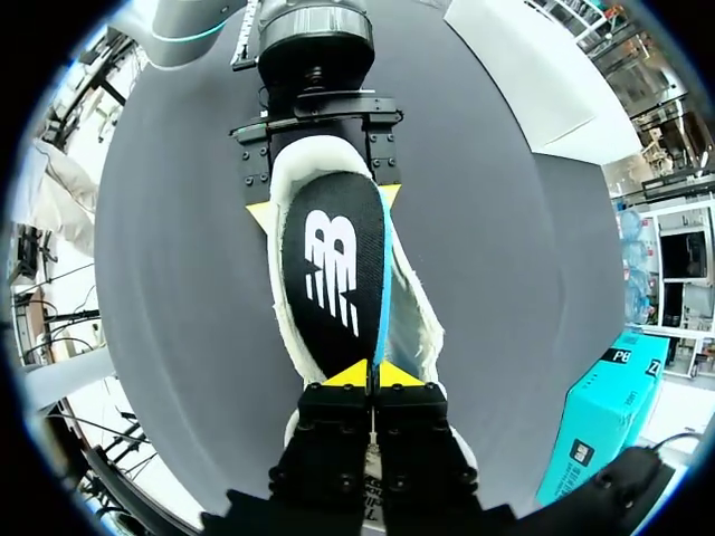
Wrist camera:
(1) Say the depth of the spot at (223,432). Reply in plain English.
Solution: Relative to the camera, the spot at (223,432) sits at a depth of 18.1 centimeters.
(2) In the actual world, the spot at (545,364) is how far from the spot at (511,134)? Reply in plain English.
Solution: Measured in 3D, the distance from the spot at (545,364) to the spot at (511,134) is 33.2 centimeters.
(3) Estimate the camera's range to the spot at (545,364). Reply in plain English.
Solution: Along the camera's viewing axis, the spot at (545,364) is 25.2 centimeters out.
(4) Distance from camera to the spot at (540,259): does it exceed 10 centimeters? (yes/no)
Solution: Yes
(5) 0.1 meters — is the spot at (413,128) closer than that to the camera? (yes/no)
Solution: No
